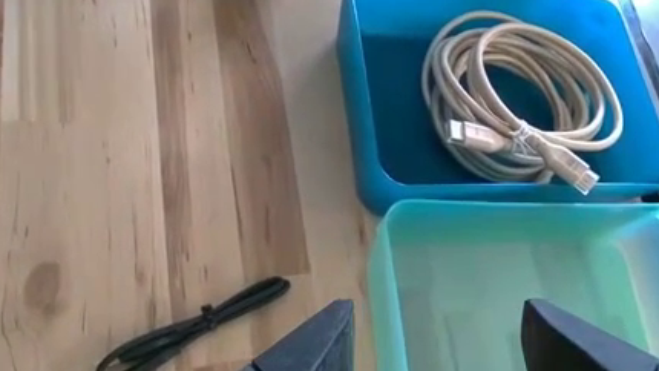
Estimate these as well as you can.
In which direction and by how much should the end effector translate sideways to align with the teal bin at (469, 256)?
44 mm to the right
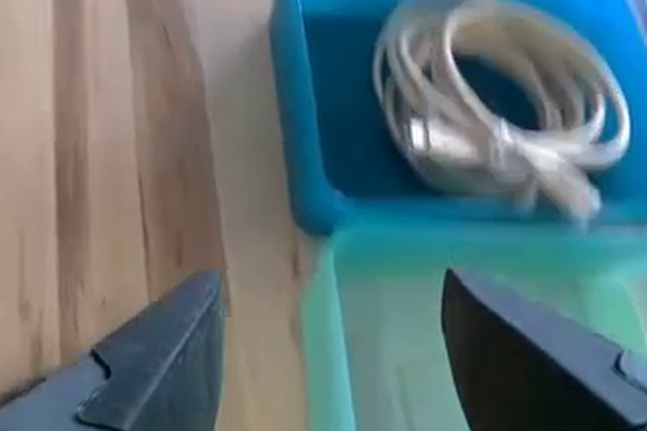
In which direction and by how much should the end effector translate sideways to align with the teal bin at (640, 284)?
223 mm to the right
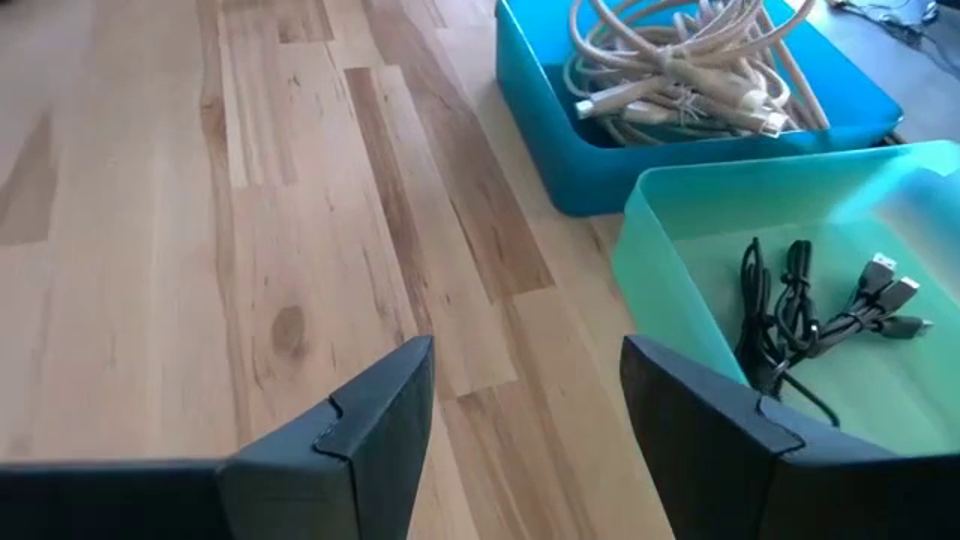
In which direction and by how much should the end effector translate sideways to align with the plug at (897, 327)?
240 mm to the right
